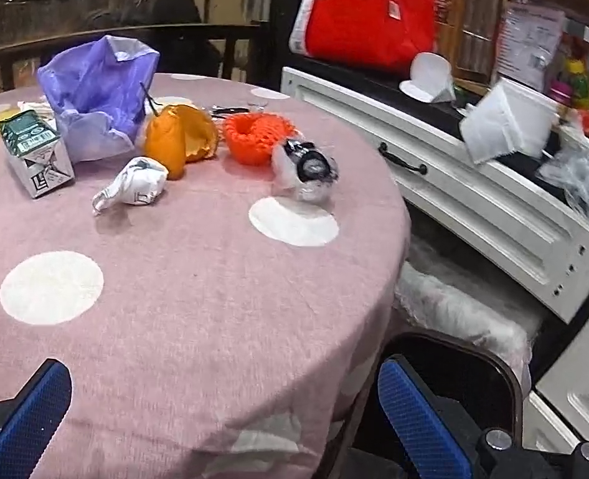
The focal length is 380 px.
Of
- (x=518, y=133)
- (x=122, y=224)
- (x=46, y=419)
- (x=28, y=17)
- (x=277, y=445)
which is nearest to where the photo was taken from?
(x=46, y=419)

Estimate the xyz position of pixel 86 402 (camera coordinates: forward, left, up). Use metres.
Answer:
(0.147, 0.095, -0.077)

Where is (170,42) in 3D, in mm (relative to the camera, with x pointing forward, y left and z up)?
(1234, 432, 743)

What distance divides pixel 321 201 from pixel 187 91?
39.3 cm

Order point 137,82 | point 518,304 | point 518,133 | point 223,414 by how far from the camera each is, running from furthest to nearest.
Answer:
point 518,304
point 518,133
point 137,82
point 223,414

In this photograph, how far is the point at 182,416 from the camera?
157mm

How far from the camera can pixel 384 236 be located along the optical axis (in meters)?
0.33

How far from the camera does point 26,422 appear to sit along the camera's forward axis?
0.229ft

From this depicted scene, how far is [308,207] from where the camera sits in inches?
13.58

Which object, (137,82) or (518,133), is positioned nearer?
(137,82)

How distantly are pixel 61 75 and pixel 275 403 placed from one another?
32.3 centimetres

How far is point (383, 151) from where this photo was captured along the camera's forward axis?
0.69 m

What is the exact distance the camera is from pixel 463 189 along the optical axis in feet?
1.92

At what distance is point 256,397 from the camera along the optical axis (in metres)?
0.18

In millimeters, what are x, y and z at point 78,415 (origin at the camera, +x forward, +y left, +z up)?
(140, 96, -81)

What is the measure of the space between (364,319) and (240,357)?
9.0 centimetres

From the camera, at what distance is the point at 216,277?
0.795ft

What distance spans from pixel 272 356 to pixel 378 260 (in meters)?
0.14

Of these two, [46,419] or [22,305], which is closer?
[46,419]

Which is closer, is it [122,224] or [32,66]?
[122,224]

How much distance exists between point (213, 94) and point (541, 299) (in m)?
0.63

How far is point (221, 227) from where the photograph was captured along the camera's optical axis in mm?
291
